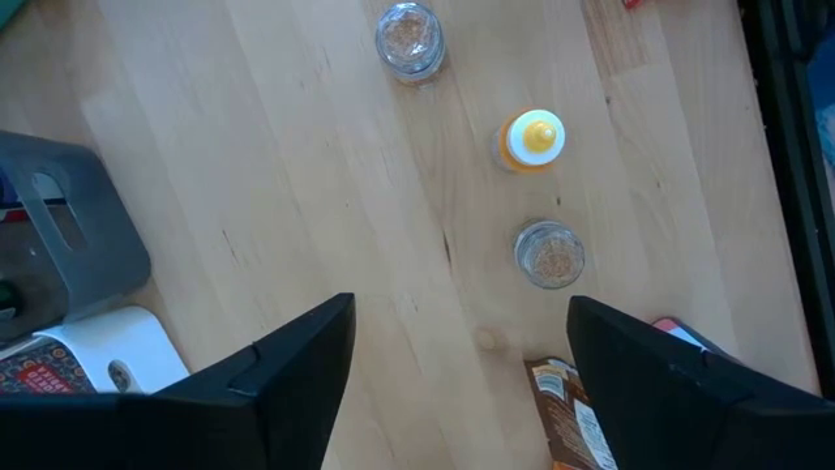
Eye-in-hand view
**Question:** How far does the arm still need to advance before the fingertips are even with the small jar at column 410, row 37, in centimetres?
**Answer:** 17.3 centimeters.

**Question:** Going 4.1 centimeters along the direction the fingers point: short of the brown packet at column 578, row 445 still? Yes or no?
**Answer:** Yes.

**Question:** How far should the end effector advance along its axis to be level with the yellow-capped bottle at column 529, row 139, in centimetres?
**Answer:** 11.3 centimeters.

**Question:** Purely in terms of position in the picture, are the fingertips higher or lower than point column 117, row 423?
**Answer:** Higher.

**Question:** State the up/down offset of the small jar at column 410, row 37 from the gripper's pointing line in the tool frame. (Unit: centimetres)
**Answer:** Up: 8.2 centimeters.

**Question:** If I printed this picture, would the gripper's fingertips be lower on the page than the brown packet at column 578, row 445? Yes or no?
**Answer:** No.

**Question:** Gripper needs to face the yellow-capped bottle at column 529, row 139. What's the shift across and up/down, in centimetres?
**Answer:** Right: 4.2 centimeters, up: 3.1 centimeters.

